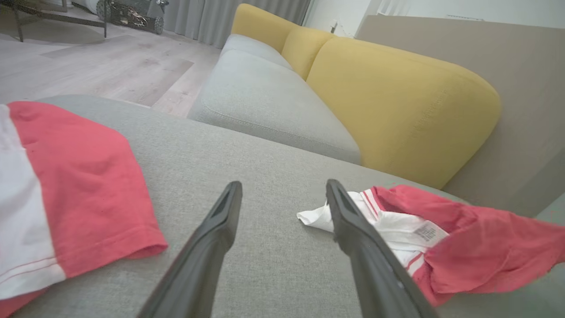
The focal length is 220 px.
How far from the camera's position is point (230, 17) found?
3.029m

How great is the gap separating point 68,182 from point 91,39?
2269 millimetres

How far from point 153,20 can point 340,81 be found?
2647 millimetres

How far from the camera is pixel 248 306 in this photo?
0.175 meters

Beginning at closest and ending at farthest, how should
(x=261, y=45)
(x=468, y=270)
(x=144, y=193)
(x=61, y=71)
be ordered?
(x=144, y=193) < (x=468, y=270) < (x=61, y=71) < (x=261, y=45)

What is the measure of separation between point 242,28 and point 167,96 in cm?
166.6

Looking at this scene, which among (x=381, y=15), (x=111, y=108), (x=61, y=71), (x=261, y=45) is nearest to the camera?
(x=111, y=108)

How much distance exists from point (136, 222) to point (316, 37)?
1.763 metres

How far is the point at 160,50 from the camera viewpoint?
2.032 m

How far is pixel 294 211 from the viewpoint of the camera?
0.279 metres

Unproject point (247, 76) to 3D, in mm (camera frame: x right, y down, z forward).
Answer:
(-138, -366, 848)

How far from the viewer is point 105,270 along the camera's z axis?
158 mm

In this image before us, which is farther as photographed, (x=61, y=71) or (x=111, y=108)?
(x=61, y=71)

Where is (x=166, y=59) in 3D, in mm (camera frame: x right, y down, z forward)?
(-1017, -954, 1855)

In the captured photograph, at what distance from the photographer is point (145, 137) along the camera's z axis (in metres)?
0.304

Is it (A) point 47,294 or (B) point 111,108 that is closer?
(A) point 47,294

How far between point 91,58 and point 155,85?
47.7cm

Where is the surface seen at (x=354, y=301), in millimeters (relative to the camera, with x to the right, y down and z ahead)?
(69, 128, 205)

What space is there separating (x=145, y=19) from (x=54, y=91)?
2.130 meters

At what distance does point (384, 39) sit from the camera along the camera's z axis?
132.2 centimetres

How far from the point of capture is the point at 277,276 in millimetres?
203

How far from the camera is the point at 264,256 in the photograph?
0.214 meters

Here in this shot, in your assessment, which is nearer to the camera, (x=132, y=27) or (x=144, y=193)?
(x=144, y=193)
